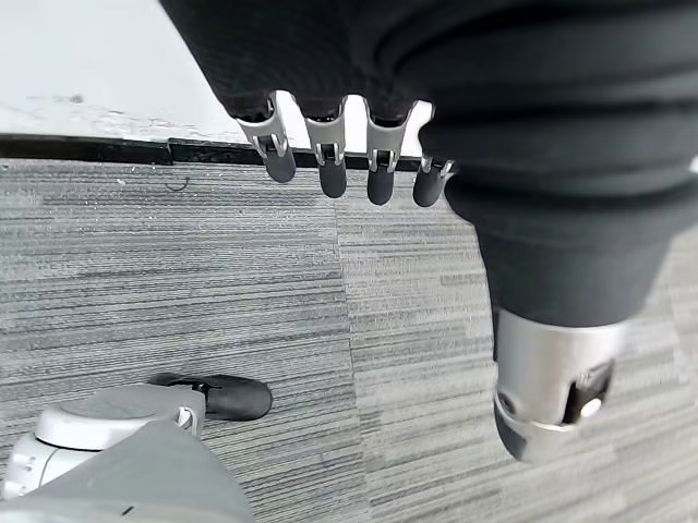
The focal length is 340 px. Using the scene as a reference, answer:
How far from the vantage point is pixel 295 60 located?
0.238ft

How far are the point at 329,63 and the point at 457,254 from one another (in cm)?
64.5

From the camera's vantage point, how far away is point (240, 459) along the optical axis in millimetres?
520

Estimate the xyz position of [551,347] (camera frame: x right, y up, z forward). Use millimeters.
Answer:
(39, -13, 68)

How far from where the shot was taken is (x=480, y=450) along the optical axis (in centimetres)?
62.2

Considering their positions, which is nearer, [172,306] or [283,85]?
[283,85]

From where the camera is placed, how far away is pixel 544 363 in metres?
0.07

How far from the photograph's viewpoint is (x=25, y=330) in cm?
47.2

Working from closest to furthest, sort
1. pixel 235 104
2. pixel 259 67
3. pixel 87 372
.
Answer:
pixel 259 67
pixel 235 104
pixel 87 372

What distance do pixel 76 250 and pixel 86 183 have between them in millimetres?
103

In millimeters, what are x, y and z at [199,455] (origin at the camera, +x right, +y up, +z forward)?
(-101, -113, 220)

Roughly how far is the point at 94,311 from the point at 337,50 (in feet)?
1.90

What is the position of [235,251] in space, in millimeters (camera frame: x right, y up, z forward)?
(-200, 49, 564)

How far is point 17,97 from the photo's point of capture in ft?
1.34

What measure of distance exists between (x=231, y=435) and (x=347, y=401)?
7.31 inches

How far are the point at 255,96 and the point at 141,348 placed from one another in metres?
0.53

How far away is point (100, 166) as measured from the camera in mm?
520

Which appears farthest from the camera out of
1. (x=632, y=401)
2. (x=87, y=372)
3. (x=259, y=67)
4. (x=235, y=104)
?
(x=632, y=401)

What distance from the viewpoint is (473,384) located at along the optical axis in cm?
64.1

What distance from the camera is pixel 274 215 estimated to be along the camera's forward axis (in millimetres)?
592

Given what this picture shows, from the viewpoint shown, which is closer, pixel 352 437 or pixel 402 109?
pixel 402 109

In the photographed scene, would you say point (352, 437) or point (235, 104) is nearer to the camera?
point (235, 104)

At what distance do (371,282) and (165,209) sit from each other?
0.36 metres
